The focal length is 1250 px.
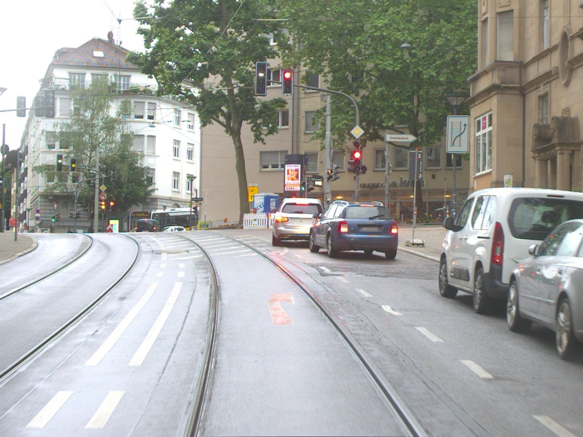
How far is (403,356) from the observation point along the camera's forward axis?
1199cm

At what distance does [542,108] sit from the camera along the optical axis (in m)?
42.4

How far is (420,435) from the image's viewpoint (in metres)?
8.00

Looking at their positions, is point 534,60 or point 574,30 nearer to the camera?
point 574,30

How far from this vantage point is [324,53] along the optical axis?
73.6m

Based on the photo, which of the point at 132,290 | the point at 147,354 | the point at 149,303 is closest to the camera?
the point at 147,354

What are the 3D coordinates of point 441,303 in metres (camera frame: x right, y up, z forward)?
(2.20, -1.24, 18.35)

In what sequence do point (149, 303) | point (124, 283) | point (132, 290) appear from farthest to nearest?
point (124, 283), point (132, 290), point (149, 303)

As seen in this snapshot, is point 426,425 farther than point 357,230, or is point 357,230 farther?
point 357,230

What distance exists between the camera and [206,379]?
10.3m

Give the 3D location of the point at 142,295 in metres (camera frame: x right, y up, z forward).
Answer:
(-2.20, -1.13, 18.38)

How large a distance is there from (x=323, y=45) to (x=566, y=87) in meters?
34.9

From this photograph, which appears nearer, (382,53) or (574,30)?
(574,30)

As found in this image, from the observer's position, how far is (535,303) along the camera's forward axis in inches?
553

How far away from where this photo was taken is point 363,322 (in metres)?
14.9

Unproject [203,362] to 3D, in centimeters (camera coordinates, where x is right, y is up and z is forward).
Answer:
(-80, -129, 1124)

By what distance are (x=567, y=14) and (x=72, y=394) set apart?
1295 inches

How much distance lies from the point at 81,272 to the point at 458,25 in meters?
47.1

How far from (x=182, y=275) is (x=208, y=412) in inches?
556

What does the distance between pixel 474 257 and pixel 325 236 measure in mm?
15943

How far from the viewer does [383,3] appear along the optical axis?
7405cm

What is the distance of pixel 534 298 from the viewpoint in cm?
1438

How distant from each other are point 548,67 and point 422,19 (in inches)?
1375
